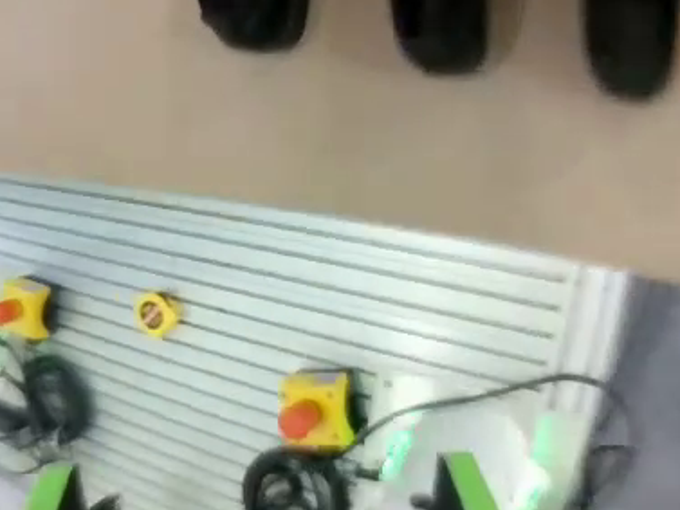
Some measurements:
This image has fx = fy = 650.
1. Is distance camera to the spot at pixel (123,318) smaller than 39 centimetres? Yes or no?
no
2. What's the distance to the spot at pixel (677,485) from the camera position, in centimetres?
roughly 136.8 centimetres
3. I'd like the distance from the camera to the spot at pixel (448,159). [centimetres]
roughly 53.9 centimetres
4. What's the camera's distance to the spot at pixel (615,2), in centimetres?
roughly 39.9 centimetres
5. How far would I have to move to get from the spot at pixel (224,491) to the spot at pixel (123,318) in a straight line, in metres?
roughly 0.285 metres
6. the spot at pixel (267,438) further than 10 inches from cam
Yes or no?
yes
